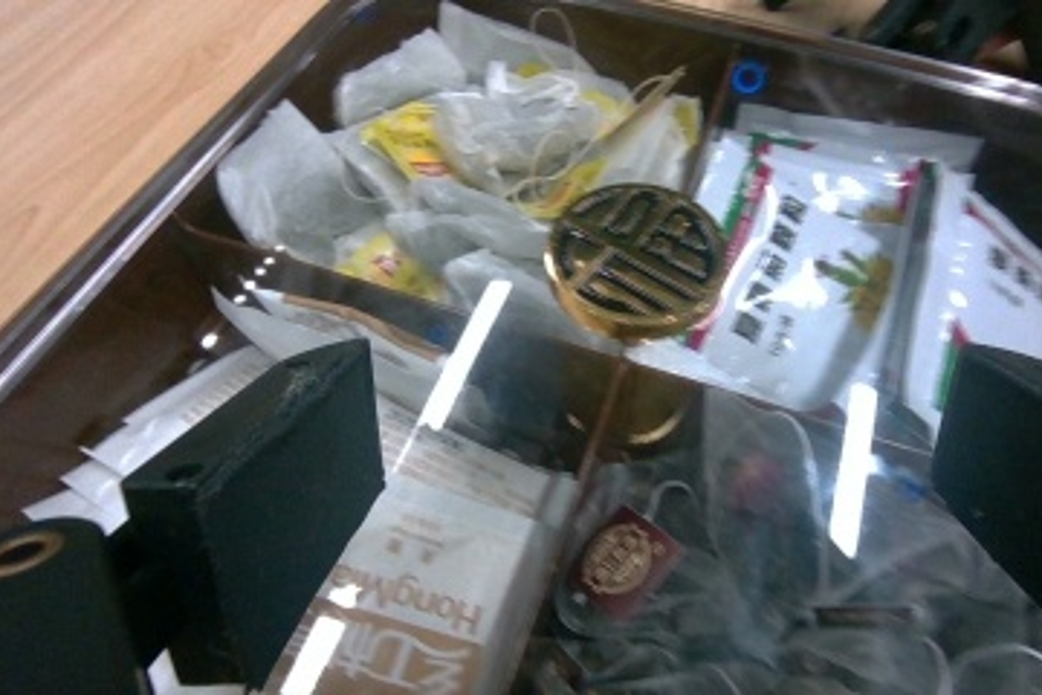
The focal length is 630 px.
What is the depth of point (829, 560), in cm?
13.0
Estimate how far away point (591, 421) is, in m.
0.15
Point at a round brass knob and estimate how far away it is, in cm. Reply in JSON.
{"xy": [638, 262], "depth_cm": 11.1}
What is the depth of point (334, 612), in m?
0.13
